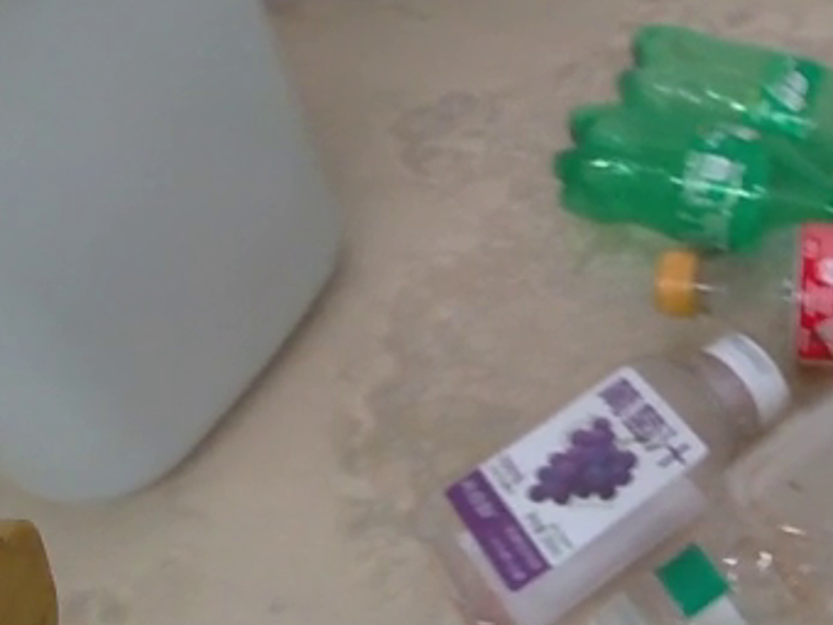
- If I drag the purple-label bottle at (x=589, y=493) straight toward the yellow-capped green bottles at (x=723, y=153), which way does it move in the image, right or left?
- right
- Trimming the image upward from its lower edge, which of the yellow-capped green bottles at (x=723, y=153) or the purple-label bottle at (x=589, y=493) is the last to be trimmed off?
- the yellow-capped green bottles
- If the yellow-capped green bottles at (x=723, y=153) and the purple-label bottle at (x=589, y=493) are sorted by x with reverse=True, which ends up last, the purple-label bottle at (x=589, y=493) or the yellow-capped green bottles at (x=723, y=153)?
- the purple-label bottle
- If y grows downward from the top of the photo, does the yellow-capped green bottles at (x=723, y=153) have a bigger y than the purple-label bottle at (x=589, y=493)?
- no
